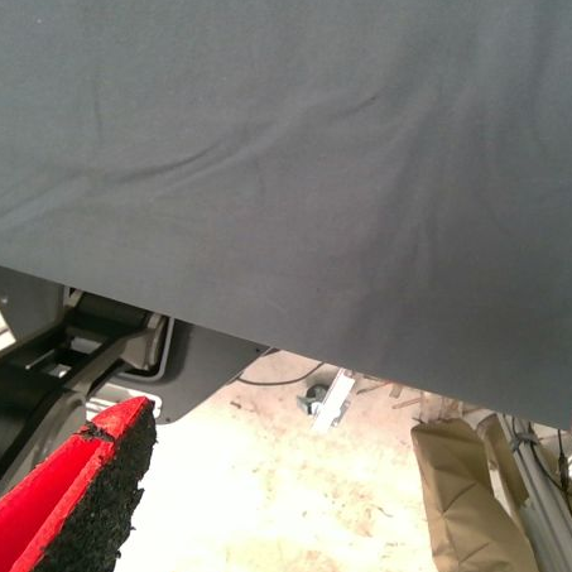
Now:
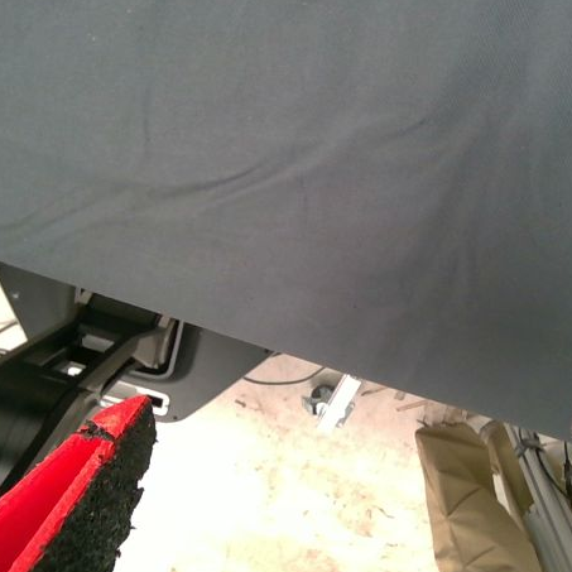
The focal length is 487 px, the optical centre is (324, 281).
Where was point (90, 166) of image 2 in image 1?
[43, 152]
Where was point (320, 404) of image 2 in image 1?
[314, 404]
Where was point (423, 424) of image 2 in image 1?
[419, 422]
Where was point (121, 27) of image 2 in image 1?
[66, 8]
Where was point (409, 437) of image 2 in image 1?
[405, 435]
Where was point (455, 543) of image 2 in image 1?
[450, 540]
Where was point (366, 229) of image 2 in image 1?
[325, 209]
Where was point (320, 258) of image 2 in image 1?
[279, 240]
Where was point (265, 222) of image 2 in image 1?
[223, 205]
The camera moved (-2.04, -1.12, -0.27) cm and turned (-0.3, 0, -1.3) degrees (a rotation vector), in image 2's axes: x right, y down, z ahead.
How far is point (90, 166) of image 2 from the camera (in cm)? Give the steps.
In image 1: (43, 152)
Lens distortion: small
With the camera's turn undone = (43, 152) rotated by (0.3, 0, 1.3) degrees = (46, 143)
Shift in x = 46 - 90 = -44 px
Pixels from centre = 46 - 324 = -278 px
Depth = (focal length * move right - pixels from centre * move ahead) / shift = (487 * (-2.04) - (-278) * (-0.27)) / (-44) = (-993.48 - 75.06) / (-44) = -1068.54 / (-44) = 24.3 cm
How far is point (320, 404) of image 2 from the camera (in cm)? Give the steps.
In image 1: (314, 404)
Lens distortion: small
With the camera's turn undone = (314, 404) rotated by (0.3, 0, 1.3) degrees = (311, 401)
Shift in x = 311 - 320 = -9 px, too small to triangulate
Estimated depth ~ 130.5 cm
